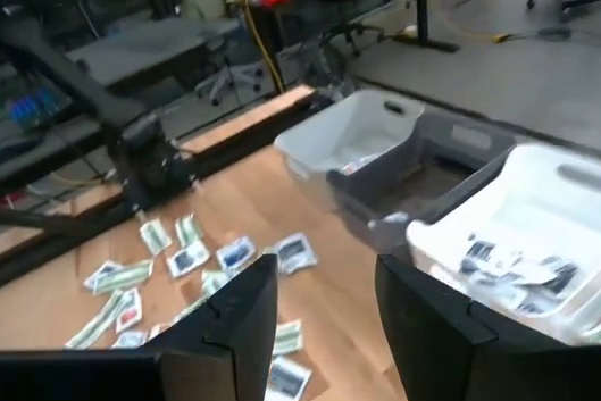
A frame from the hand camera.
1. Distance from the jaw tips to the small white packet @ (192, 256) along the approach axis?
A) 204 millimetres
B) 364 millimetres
B
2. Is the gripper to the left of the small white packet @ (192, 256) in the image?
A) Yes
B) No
B
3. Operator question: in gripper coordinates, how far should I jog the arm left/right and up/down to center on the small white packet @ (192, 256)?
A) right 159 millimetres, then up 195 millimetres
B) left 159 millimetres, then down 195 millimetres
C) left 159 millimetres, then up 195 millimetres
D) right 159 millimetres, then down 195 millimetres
B
